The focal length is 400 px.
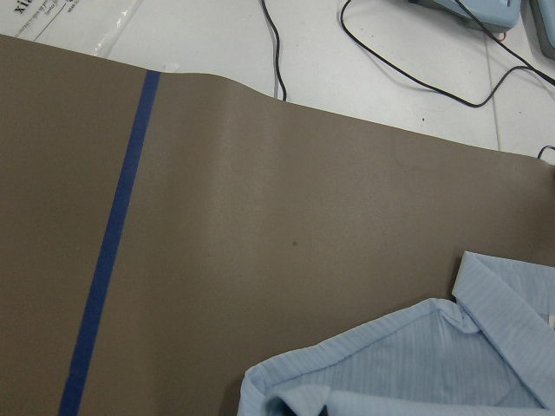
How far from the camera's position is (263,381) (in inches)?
9.66

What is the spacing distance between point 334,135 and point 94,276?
7.92 inches

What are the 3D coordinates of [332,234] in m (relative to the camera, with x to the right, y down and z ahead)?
(0.040, 0.018, 0.293)

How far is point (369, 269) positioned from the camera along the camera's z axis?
0.956 ft

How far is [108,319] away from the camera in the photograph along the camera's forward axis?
0.237 metres

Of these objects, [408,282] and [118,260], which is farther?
[408,282]

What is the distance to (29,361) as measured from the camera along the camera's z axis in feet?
0.721

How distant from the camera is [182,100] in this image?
11.69 inches

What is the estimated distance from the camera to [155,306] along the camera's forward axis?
246mm

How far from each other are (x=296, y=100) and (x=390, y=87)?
130 mm

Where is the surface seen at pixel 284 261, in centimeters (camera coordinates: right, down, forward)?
(0.4, 3.5, 27.7)

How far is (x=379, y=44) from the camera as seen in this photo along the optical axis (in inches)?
20.29

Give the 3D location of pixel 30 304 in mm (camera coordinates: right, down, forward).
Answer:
(-141, 54, 229)

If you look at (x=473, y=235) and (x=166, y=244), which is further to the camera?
(x=473, y=235)

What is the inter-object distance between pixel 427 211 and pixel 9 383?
0.299 meters

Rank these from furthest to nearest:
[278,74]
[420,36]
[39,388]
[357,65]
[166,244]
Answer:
1. [420,36]
2. [357,65]
3. [278,74]
4. [166,244]
5. [39,388]

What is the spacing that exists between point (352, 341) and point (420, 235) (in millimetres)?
100

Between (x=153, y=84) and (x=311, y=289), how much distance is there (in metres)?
0.187

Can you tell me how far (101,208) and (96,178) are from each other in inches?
0.82

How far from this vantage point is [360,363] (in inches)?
10.44

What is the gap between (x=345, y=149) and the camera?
0.321m

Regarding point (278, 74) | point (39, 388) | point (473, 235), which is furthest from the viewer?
point (278, 74)

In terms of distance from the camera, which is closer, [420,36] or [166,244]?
[166,244]
